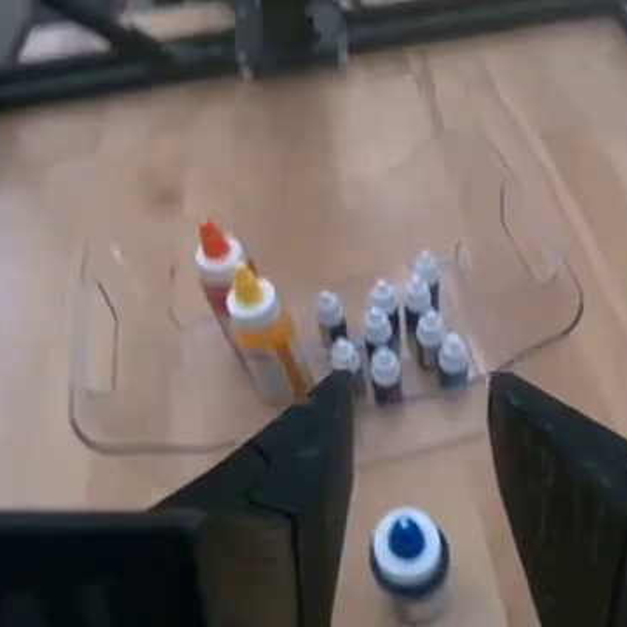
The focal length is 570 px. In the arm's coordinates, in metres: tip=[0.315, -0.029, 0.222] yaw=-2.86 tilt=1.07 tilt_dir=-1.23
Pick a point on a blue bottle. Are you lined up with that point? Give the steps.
Blue bottle: at (406, 549)
Spot straight below the gripper: below the picture
Error right in the picture ≈ -0.012 m
Error up in the picture ≈ 0.020 m
Picture right, in the arm's axes = (cos(yaw), sin(yaw)) = (cos(-2.86), sin(-2.86)) = (-0.961, -0.278)
Picture up, in the arm's axes = (-sin(yaw), cos(yaw)) = (0.278, -0.961)
Move = error right × picture right + error up × picture up = -0.012 × (-0.961, -0.278) + 0.020 × (0.278, -0.961) = (0.017, -0.016) m
Goal = tip + move = (0.315, -0.029) + (0.017, -0.016) = (0.332, -0.045) m
Length of the move = √(0.017² + (-0.016)²) = 0.023 m
Lined up (within 0.02 m)? 0.023 ≥ 0.02, so no
